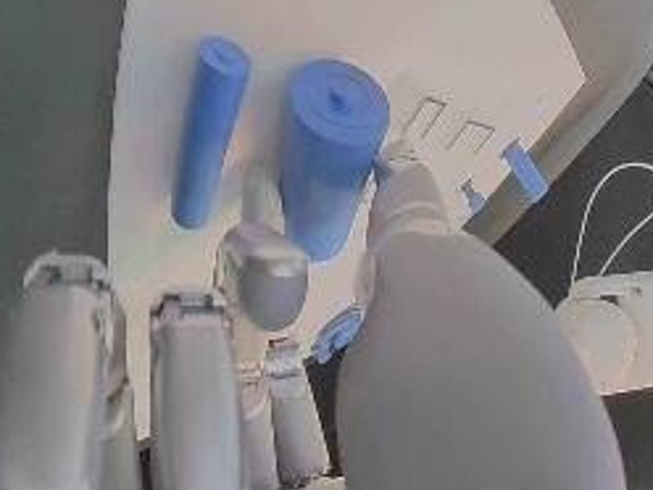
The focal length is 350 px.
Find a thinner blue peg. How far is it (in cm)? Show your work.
Pixel: (211, 130)
Endpoints: (194, 231), (227, 41)
Size in pixels = √((227 - 194)² + (231 - 41)²) = 193 px
True size ≈ 5.0 cm
Distance = focal length × true size / size in pixels = 350 × 5.0 / 193 = 9.1 cm
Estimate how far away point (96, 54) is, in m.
0.069
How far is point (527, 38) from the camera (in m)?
0.168
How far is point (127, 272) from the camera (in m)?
0.126
